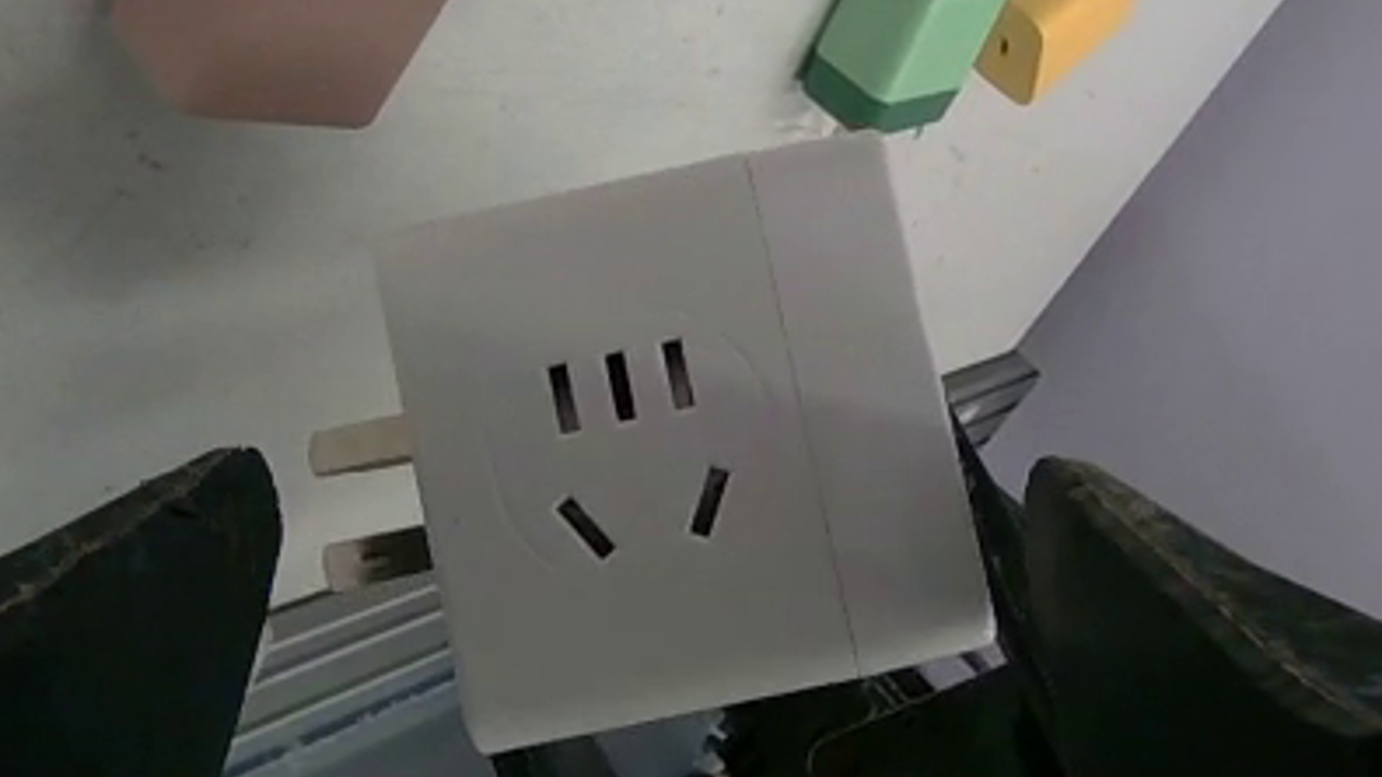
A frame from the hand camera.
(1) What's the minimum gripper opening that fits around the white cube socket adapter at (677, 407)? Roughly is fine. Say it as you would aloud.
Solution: Six centimetres.
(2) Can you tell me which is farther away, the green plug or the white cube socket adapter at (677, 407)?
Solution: The green plug.
